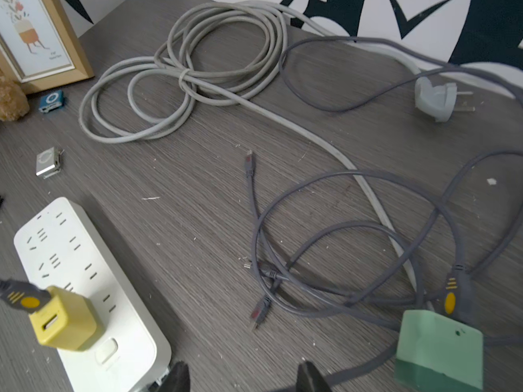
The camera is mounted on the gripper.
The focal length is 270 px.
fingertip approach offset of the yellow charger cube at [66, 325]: 0.08m
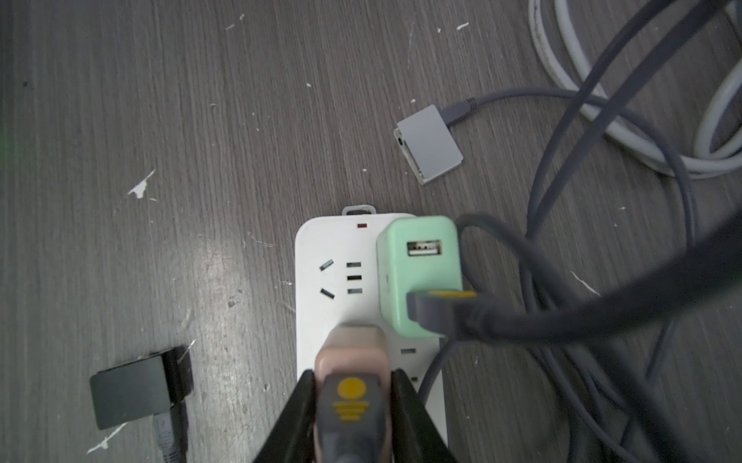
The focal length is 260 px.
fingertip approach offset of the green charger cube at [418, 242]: 0.02m
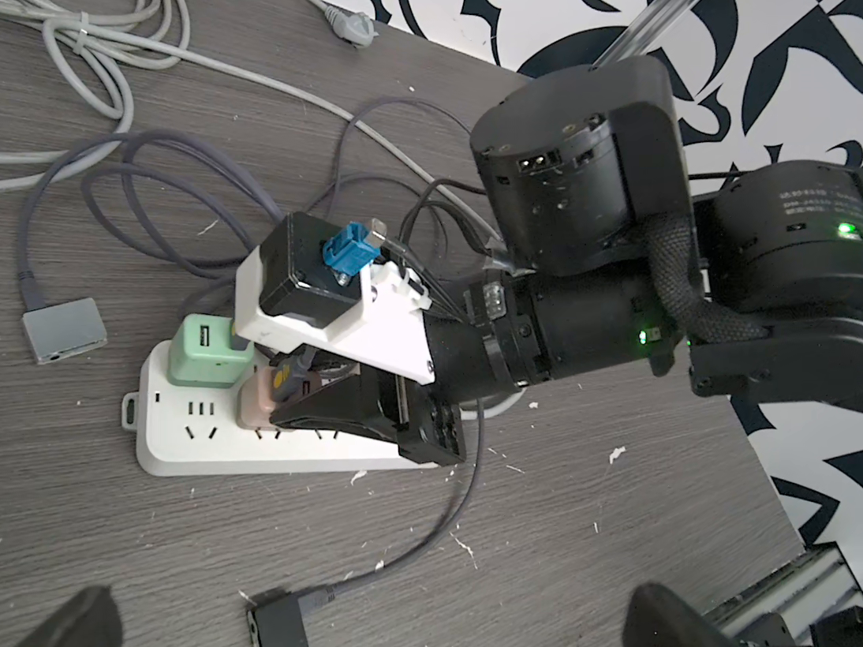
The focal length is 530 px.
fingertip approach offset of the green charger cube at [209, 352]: 0.19m
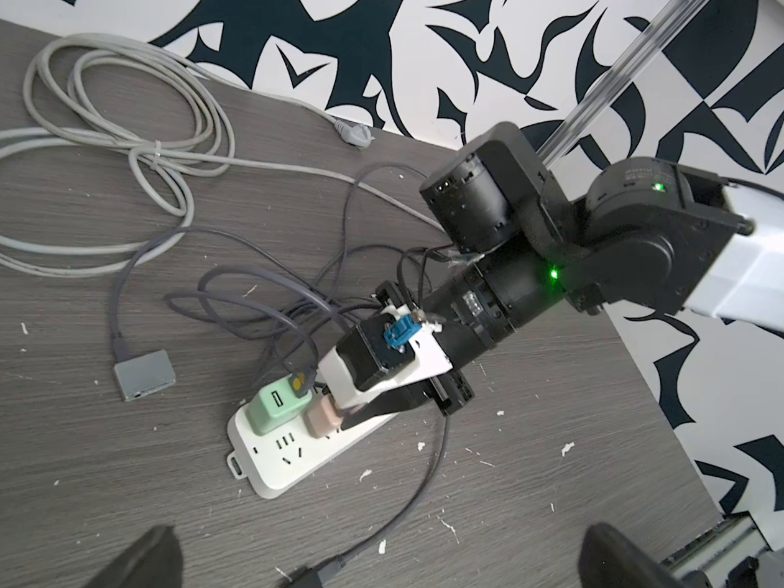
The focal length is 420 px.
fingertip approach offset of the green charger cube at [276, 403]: 0.20m
